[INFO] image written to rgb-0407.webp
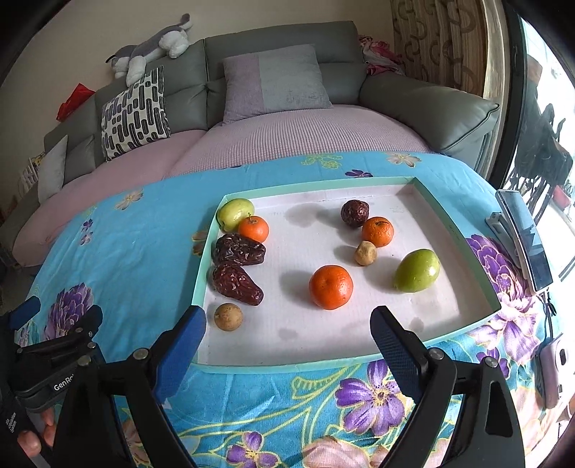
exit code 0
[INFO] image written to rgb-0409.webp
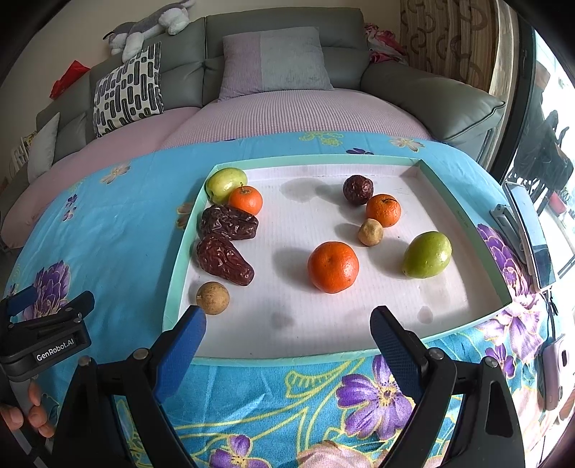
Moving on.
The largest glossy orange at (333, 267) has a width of 3.8cm.
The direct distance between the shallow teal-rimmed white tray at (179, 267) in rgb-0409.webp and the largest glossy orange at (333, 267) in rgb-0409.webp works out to 12.2cm.
